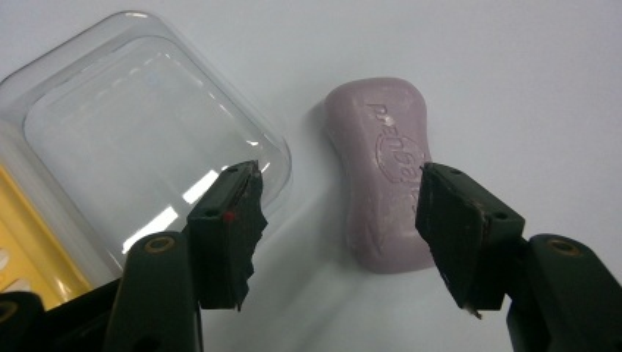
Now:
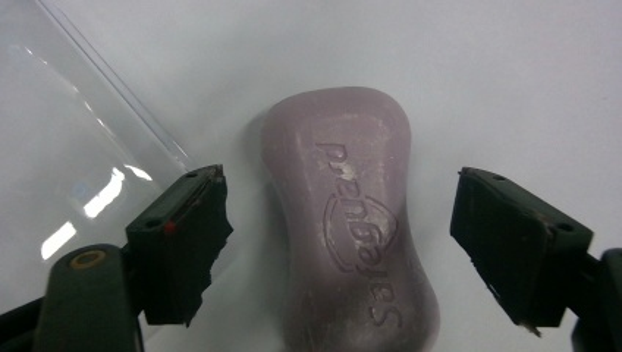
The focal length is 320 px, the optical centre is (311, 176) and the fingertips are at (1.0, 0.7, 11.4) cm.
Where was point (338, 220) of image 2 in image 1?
[385, 150]
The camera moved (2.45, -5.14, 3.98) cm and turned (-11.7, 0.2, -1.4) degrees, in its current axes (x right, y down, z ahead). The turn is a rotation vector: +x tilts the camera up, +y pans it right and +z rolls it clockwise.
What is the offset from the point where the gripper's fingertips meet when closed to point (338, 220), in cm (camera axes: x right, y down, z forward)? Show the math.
In image 1: (385, 150)
Lens distortion: small
Without the rotation = (385, 150) rotated by (11.7, -0.2, 1.4) degrees = (388, 84)
Shift in y = 84 - 220 = -136 px
Pixels from centre = 84 - 176 = -92 px
Depth = (focal length * move down - pixels from centre * move ahead) / shift = (320 * (-5.14) - (-92) * 3.98) / (-136) = (-1644.8 - (-366.16)) / (-136) = -1278.64 / (-136) = 9.4 cm
Right of the camera = (x - centre x) * depth / focal length = (338 - 311) * 9.4 / 320 = 0.8 cm
Down from the camera = (y - centre y) * depth / focal length = (220 - 176) * 9.4 / 320 = 1.3 cm
Offset = (right, down, depth) - fingertips = (0.8, 1.3, 9.4) - (1.0, 0.7, 11.4) = (-0.2, 0.6, -2.0) cm
Between the fingers? yes
